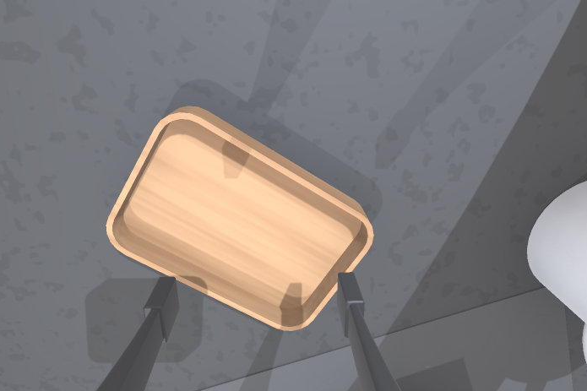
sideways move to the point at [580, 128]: 0.16 m to the right
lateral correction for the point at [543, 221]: 0.15 m to the right
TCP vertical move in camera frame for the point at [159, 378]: Down
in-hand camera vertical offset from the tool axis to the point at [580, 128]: 0.05 m up
